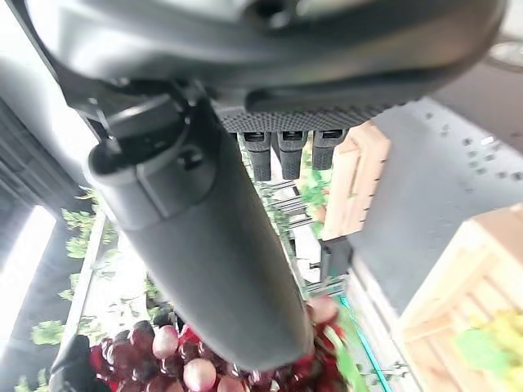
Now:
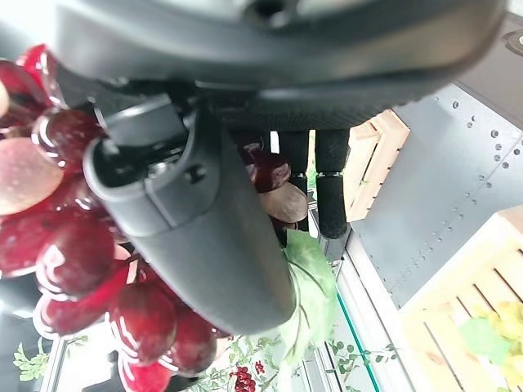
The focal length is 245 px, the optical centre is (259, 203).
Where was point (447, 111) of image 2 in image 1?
[422, 122]
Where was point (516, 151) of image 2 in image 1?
[488, 157]
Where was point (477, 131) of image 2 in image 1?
[451, 140]
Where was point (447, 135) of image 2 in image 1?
[425, 145]
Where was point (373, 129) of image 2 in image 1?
[354, 144]
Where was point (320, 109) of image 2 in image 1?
on the gripper
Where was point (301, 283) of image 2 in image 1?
hidden
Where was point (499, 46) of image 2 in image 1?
hidden
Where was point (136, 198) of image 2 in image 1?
moved
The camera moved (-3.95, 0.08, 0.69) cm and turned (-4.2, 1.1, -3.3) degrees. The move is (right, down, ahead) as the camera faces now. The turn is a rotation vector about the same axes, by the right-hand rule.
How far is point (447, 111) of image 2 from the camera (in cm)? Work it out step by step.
In image 1: (422, 122)
Lens distortion: small
Corrected for the turn = (422, 122) rotated by (4.2, -1.1, 3.3) degrees = (424, 112)
Disparity in x = 424 - 447 = -23 px
Pixels from centre = 424 - 259 = 165 px
Depth = (focal length * move right - pixels from centre * move ahead) / disparity = (245 * (-3.95) - 165 * 0.69) / (-23) = (-967.75 - 113.85) / (-23) = -1081.6 / (-23) = 47.0 cm
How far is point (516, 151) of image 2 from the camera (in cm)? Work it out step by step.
In image 1: (488, 157)
Lens distortion: small
Corrected for the turn = (488, 157) rotated by (4.2, -1.1, 3.3) degrees = (485, 152)
Disparity in x = 485 - 516 = -31 px
Pixels from centre = 485 - 259 = 226 px
Depth = (focal length * move right - pixels from centre * move ahead) / disparity = (245 * (-3.95) - 226 * 0.69) / (-31) = (-967.75 - 155.94) / (-31) = -1123.69 / (-31) = 36.2 cm
